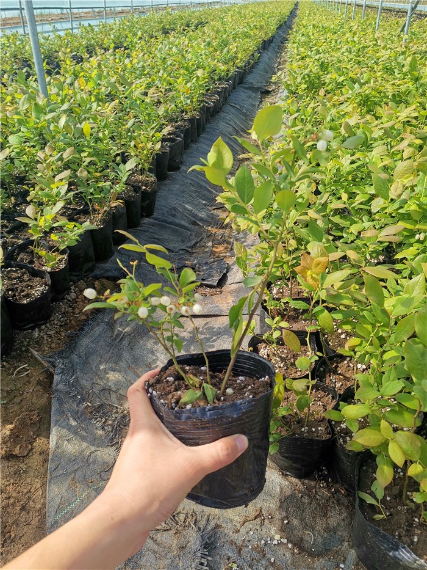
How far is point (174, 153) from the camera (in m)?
2.145
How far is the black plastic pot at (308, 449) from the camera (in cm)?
81.0
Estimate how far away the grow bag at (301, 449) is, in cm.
81.0
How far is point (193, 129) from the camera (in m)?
2.597
